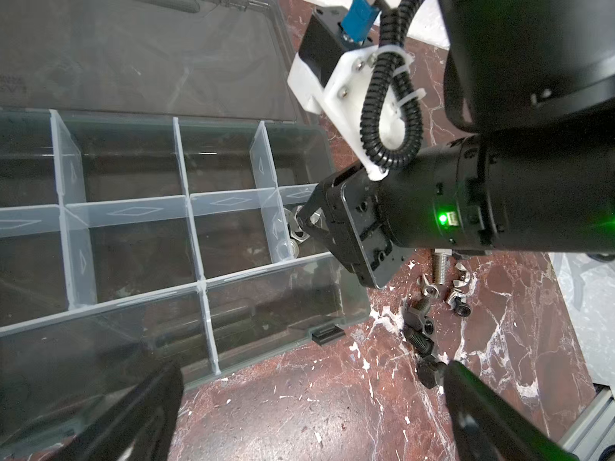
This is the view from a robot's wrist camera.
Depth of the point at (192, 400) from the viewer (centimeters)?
Roughly 22.1 cm from the viewpoint.

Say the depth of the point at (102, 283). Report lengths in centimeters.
Depth: 21.3 cm.

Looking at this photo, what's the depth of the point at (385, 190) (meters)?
It's about 0.151 m away.

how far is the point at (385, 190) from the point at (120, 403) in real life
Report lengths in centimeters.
roughly 14.1 cm

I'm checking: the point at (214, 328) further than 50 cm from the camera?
No

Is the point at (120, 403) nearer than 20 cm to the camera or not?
Yes

